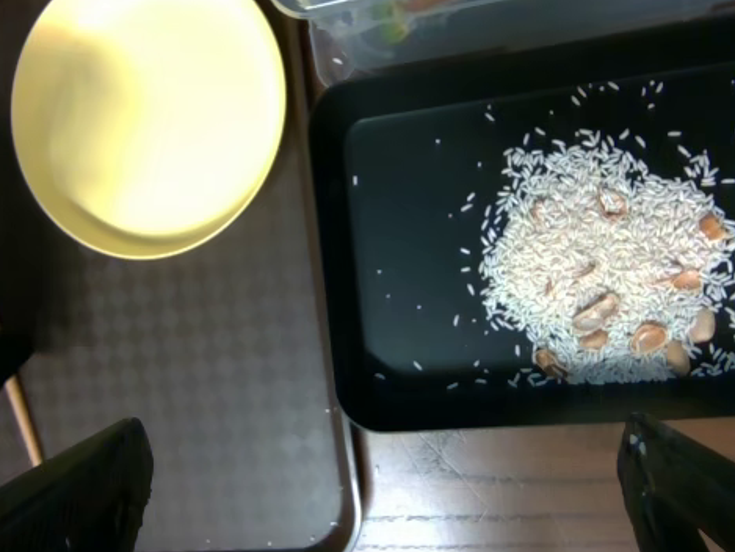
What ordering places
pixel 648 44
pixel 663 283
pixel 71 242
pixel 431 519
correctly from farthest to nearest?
pixel 71 242 → pixel 431 519 → pixel 663 283 → pixel 648 44

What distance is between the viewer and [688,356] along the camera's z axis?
0.880 ft

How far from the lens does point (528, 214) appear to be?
11.15 inches

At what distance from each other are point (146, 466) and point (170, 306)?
247 mm

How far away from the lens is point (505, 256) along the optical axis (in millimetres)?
287

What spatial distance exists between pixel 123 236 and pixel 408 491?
242mm

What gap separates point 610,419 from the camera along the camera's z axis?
0.819 ft

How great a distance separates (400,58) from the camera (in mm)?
266

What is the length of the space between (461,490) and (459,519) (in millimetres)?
18

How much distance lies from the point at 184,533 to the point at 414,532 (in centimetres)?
15.3

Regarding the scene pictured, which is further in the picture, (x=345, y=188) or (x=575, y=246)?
(x=345, y=188)

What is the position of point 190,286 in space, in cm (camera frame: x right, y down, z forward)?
(-11.3, 0.7, 32.7)

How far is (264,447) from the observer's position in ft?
1.05

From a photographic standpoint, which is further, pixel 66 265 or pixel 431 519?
pixel 66 265

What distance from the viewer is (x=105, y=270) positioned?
339mm

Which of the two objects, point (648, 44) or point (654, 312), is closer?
point (648, 44)

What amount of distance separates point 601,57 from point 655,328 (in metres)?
0.15

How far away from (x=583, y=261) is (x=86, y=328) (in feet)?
1.04

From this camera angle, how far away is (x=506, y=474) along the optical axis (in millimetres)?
294

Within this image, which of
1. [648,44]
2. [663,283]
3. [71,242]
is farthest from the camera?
[71,242]

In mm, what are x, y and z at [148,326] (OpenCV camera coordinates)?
(-144, 33, 334)

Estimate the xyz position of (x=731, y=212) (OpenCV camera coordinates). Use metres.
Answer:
(0.191, -0.033, 0.262)

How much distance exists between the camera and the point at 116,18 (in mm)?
328
